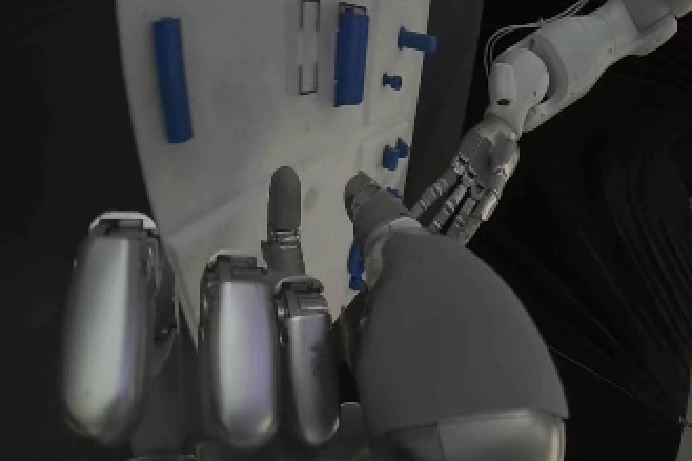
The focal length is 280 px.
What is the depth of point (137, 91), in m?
0.11
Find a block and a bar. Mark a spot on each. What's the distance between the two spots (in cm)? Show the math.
Block: at (348, 53), depth ≈ 20.1 cm
Bar: at (173, 78), depth ≈ 11.5 cm
Difference in the image plane ≈ 10.2 cm
Depth difference = 20.1 - 11.5 = 8.6 cm
Straight-line distance = √(difference in the image plane² + depth difference²) = √(10.2² + 8.6²) = 13.3 cm
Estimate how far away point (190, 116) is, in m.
0.13
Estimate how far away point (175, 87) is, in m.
0.12
